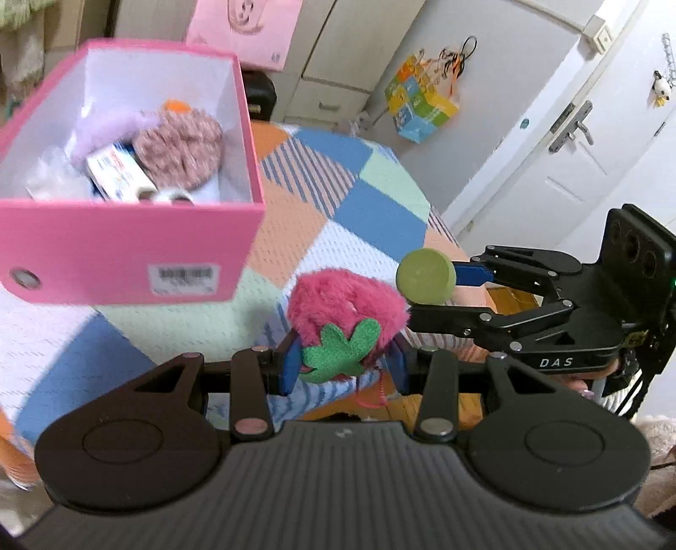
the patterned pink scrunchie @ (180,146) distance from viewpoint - 27 centimeters
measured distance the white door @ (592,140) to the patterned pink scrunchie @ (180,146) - 109 centimeters
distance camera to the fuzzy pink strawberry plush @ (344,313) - 14 centimeters
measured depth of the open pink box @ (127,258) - 16 centimeters
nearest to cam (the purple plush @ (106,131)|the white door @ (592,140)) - the purple plush
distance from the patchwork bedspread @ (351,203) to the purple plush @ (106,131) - 31 centimeters
